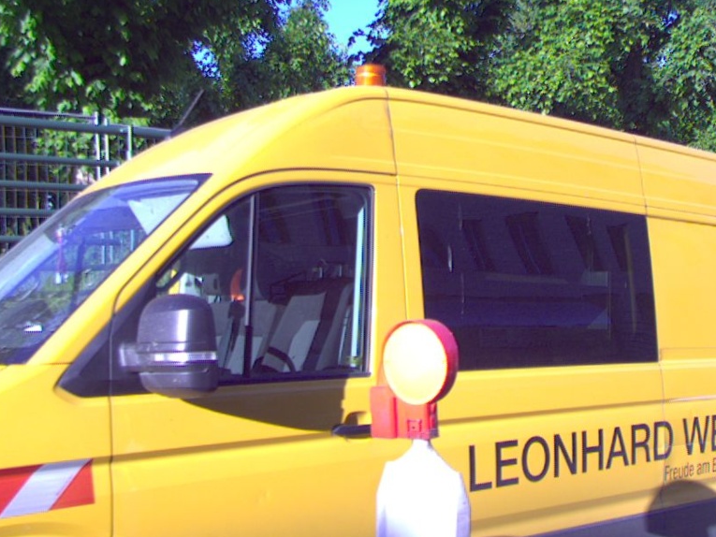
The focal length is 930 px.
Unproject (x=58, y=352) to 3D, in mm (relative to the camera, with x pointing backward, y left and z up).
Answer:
(-2815, 898, -244)

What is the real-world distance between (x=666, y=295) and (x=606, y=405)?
0.72 metres

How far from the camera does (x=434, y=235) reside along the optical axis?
3680 millimetres

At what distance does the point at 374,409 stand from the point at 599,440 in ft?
4.18

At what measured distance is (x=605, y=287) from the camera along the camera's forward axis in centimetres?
433

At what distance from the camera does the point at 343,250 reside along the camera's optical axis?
3733mm

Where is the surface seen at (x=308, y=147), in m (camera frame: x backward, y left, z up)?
(-3.45, 0.18, 0.43)

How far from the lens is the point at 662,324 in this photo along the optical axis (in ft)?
14.9

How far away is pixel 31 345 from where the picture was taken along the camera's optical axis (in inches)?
112

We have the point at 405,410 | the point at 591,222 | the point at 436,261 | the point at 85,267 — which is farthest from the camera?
the point at 591,222

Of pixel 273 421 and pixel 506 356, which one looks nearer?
pixel 273 421

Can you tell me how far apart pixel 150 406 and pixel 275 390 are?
45cm

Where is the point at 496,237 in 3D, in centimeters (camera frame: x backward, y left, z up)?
(-402, -60, 13)

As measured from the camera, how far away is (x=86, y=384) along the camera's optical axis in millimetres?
2813

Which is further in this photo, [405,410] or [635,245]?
[635,245]

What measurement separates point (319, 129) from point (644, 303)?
1.93 meters

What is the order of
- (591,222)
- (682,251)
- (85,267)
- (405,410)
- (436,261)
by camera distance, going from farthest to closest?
(682,251), (591,222), (436,261), (405,410), (85,267)

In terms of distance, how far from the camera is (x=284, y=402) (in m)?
3.14

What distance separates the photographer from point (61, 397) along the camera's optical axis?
2.78m

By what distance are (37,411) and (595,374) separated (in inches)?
97.0

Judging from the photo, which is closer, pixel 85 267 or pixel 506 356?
pixel 85 267

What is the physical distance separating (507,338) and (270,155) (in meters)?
1.30

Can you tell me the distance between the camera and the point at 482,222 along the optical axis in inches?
169
